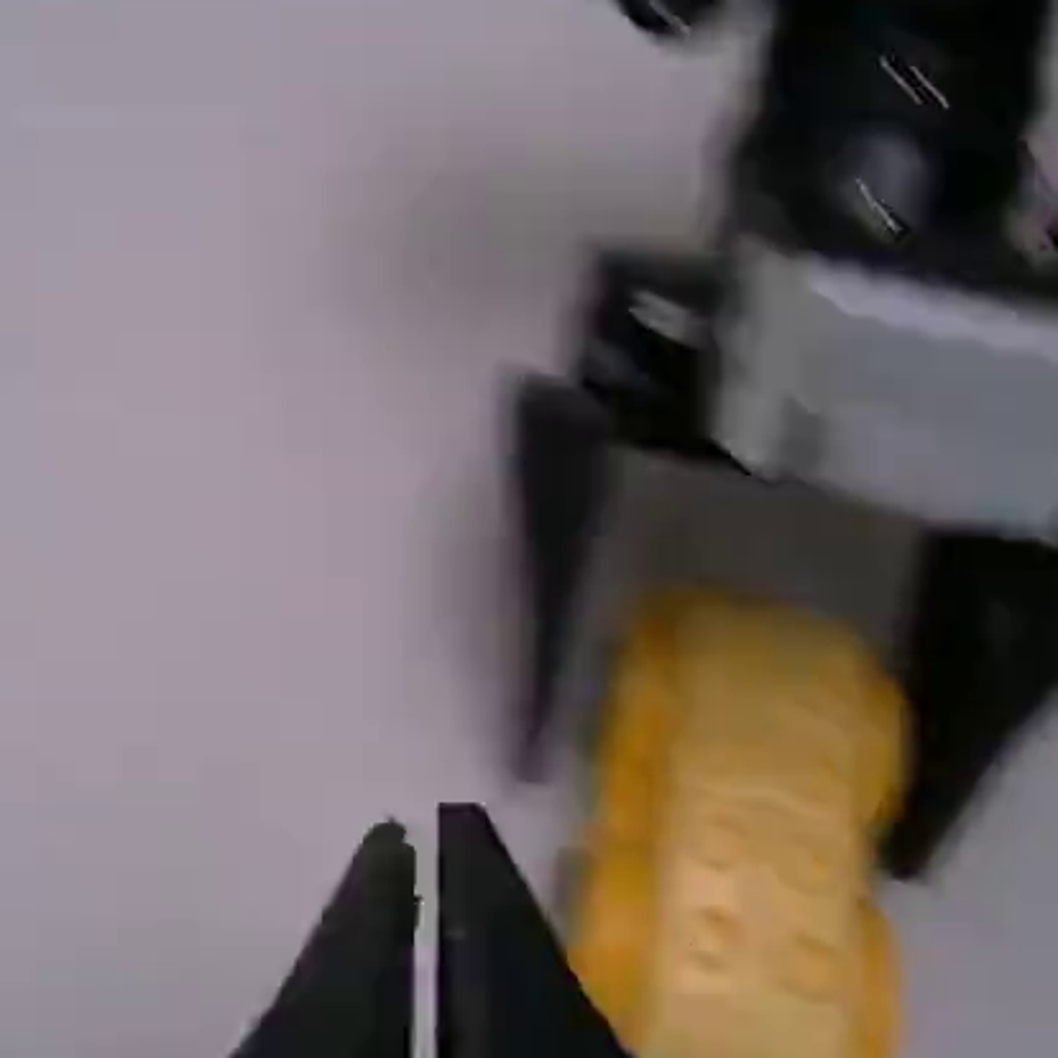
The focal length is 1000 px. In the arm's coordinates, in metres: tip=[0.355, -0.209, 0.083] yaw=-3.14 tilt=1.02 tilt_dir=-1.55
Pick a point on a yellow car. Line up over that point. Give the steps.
Yellow car: pixel (747, 865)
Spot straight below the gripper: (449, 1006)
Error right in the image ≈ 0.053 m
Error up in the image ≈ 0.018 m
Image right, in the arm's axes = (cos(yaw), sin(yaw)) = (cos(-3.14), sin(-3.14)) = (-1.000, -0.002)
Image up, in the arm's axes = (-sin(yaw), cos(yaw)) = (0.002, -1.000)
Move = error right × image right + error up × image up = 0.053 × (-1.000, -0.002) + 0.018 × (0.002, -1.000) = (-0.053, -0.018) m
New position = tip + move = (0.355, -0.209) + (-0.053, -0.018) = (0.302, -0.227) m
Distance to move = √((-0.053)² + (-0.018)²) = 0.056 m
Lined up already (within 0.02 m)? 0.056 ≥ 0.02, so no
